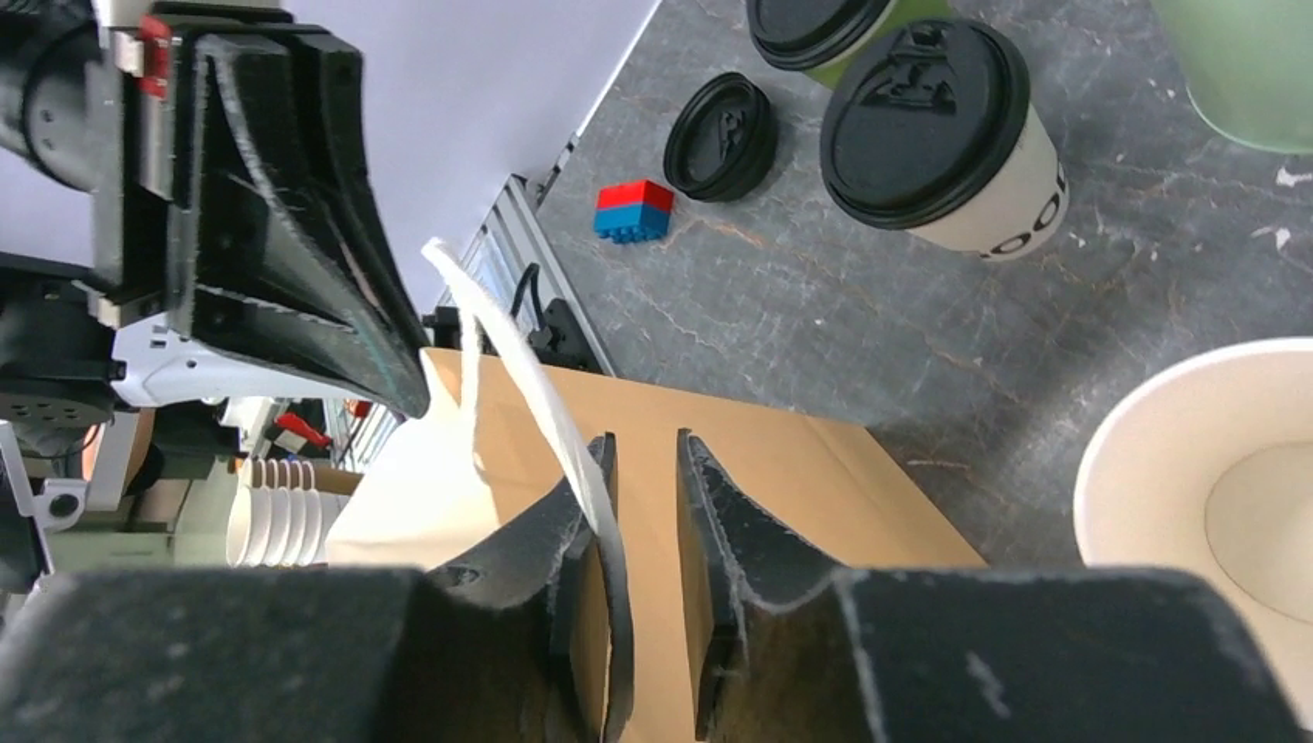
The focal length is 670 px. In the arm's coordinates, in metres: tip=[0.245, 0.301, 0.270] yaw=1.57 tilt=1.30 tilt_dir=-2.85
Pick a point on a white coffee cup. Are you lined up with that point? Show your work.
White coffee cup: at (1196, 465)
Going straight down, the gripper lands at: (1035, 512)
Offset right in the picture ≈ 0.075 m
Offset up in the picture ≈ 0.006 m
Picture right, in the arm's axes = (cos(yaw), sin(yaw)) = (cos(1.57), sin(1.57)) = (0.001, 1.000)
Picture up, in the arm's axes = (-sin(yaw), cos(yaw)) = (-1.000, 0.001)
Move = offset right × picture right + offset up × picture up = 0.075 × (0.001, 1.000) + 0.006 × (-1.000, 0.001) = (-0.006, 0.075) m
New position = tip + move = (0.245, 0.301) + (-0.006, 0.075) = (0.239, 0.376) m
Length of the move = √((-0.006)² + 0.075²) = 0.075 m
Lined up (within 0.02 m)? 0.075 ≥ 0.02, so no
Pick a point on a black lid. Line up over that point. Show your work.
Black lid: at (928, 109)
Going straight down, the gripper lands at: (1035, 512)
Offset right in the picture ≈ 0.020 m (as if seen from straight overhead; perspective puts the point's pixel left of the landing spot)
Offset up in the picture ≈ 0.154 m
Picture right, in the arm's axes = (cos(yaw), sin(yaw)) = (cos(1.57), sin(1.57)) = (0.001, 1.000)
Picture up, in the arm's axes = (-sin(yaw), cos(yaw)) = (-1.000, 0.001)
Move = offset right × picture right + offset up × picture up = 0.020 × (0.001, 1.000) + 0.154 × (-1.000, 0.001) = (-0.154, 0.020) m
New position = tip + move = (0.245, 0.301) + (-0.154, 0.020) = (0.091, 0.321) m
Length of the move = √((-0.154)² + 0.020²) = 0.155 m
Already lined up (within 0.02 m)? 0.155 ≥ 0.02, so no
